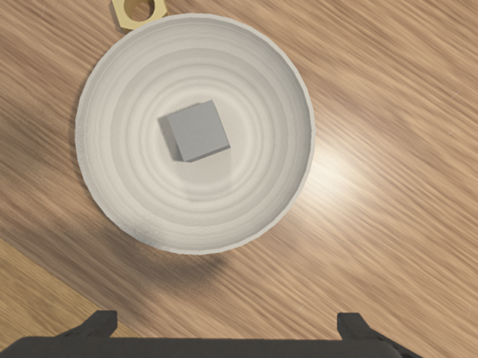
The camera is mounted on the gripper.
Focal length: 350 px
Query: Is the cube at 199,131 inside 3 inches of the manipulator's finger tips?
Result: no
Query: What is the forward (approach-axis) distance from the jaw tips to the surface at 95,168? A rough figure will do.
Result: 13 centimeters along the approach axis.
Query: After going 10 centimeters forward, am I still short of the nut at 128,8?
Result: yes
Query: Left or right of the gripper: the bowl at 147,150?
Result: My answer: left.
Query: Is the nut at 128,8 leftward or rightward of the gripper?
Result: Left for the nut at 128,8.
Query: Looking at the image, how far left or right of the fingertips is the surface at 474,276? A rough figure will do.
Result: Maybe 20 centimeters to the right.
